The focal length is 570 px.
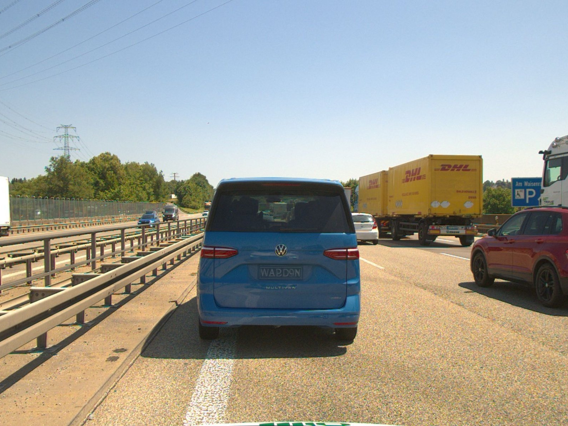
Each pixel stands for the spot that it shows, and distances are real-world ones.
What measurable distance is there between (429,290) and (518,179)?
27.6 meters

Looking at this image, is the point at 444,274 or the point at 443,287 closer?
the point at 443,287

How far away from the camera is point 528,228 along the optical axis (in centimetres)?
1050

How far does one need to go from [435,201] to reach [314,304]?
846 inches

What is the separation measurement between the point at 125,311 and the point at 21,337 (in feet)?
12.1

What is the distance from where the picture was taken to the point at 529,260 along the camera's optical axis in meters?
10.3

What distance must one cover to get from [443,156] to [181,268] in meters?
16.3

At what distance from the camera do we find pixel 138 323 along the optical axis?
730 cm

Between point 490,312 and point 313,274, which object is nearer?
point 313,274

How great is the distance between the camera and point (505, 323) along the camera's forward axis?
8.06 m

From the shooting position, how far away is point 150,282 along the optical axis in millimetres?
11113

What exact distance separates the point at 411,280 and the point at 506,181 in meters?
26.2

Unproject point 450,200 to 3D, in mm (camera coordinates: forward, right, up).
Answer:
(26578, 7679, 563)

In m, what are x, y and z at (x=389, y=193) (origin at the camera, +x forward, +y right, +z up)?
(33.57, 6.17, 1.10)

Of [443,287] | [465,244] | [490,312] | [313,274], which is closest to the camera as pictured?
[313,274]

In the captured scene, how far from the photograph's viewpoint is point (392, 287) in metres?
11.8

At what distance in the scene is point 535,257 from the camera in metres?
10.1

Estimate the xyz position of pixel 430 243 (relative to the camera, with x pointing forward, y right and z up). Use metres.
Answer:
(28.28, 7.19, -1.41)

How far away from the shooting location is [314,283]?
6.13m

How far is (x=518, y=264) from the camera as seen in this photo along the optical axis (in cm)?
1071

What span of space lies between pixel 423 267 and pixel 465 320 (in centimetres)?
803

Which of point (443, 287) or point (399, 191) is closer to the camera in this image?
point (443, 287)

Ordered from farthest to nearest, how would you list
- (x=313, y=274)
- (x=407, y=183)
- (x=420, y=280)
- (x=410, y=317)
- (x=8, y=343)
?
1. (x=407, y=183)
2. (x=420, y=280)
3. (x=410, y=317)
4. (x=313, y=274)
5. (x=8, y=343)
